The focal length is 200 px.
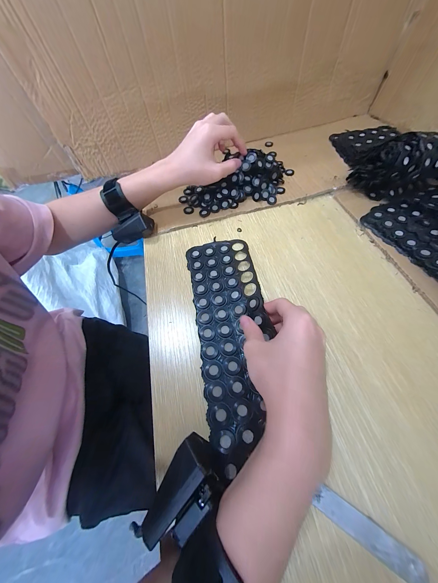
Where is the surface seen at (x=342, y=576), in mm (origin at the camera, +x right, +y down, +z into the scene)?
(95, 220, 152)

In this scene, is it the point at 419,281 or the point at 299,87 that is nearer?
the point at 419,281

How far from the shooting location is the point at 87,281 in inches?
37.75

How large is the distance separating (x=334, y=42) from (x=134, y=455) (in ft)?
2.75

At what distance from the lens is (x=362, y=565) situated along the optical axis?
0.15 metres

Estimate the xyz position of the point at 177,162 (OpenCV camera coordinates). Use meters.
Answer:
(-0.061, -0.191, 0.291)

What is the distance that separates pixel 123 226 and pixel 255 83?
39.5 centimetres

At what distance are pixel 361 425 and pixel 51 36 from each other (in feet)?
2.15

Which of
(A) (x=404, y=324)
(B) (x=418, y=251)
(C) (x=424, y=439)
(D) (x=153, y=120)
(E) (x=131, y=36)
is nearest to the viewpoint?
(C) (x=424, y=439)

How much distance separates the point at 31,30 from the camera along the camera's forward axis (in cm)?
28.5

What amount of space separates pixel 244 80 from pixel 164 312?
0.48 m

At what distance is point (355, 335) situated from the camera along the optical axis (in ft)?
0.80

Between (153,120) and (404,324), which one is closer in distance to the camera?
(404,324)

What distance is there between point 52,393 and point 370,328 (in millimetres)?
461

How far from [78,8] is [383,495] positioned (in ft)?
2.24

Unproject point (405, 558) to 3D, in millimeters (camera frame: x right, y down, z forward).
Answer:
(144, 207, 152)

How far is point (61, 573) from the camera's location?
2.029 ft

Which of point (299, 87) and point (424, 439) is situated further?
point (299, 87)

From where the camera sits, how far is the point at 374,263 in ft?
0.97

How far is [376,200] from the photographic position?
354 mm

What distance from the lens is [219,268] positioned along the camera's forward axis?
0.30 m

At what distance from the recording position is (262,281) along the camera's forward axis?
288mm

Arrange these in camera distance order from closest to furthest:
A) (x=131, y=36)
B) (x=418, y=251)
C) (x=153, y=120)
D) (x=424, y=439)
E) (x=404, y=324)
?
1. (x=424, y=439)
2. (x=404, y=324)
3. (x=418, y=251)
4. (x=131, y=36)
5. (x=153, y=120)
